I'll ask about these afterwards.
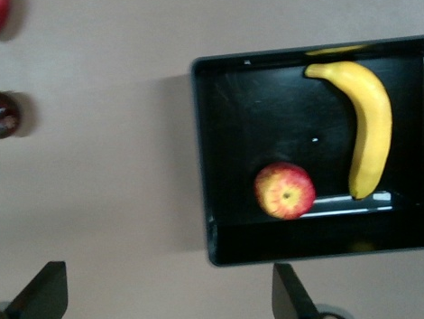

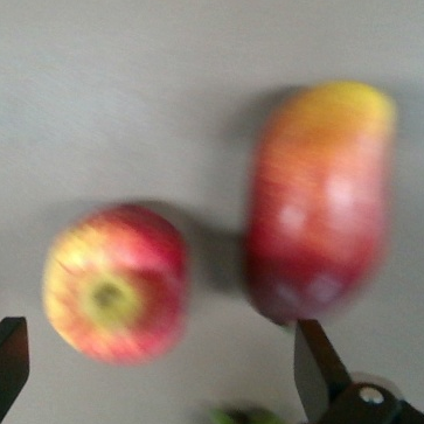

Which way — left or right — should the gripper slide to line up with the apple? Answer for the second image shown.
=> left
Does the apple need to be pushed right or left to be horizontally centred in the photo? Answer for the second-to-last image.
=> left
